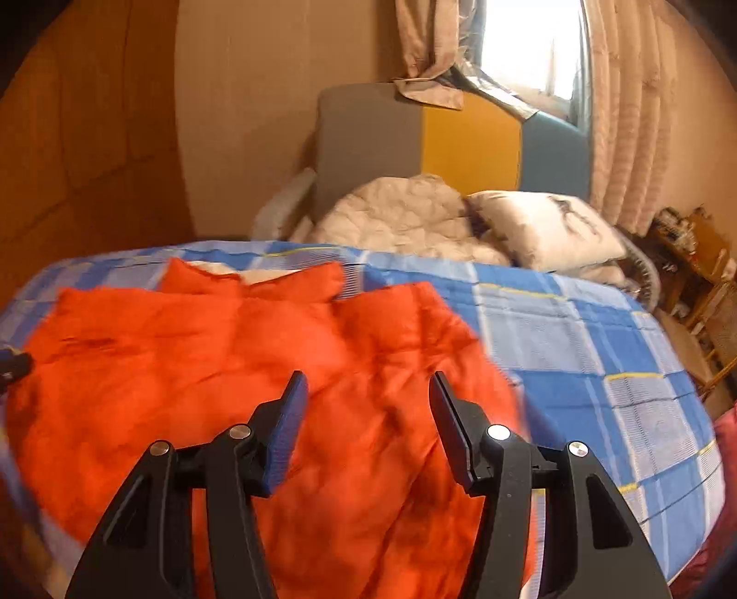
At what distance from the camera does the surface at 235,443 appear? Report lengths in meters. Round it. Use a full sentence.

The range from the camera to the surface at 235,443 is 0.07 meters.

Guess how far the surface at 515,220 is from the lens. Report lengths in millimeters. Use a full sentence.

Seen from the camera, the surface at 515,220 lies at a depth of 648 millimeters.

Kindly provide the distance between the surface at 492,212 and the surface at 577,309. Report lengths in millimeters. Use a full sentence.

The segment joining the surface at 492,212 and the surface at 577,309 has a length of 428 millimeters.

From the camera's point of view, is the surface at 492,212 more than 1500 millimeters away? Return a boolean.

False

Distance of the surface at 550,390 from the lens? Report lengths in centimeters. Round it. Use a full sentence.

From where the picture was taken, the surface at 550,390 is about 26 centimeters away.

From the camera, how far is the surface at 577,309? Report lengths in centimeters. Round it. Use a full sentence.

The surface at 577,309 lies at roughly 37 centimeters from the camera.

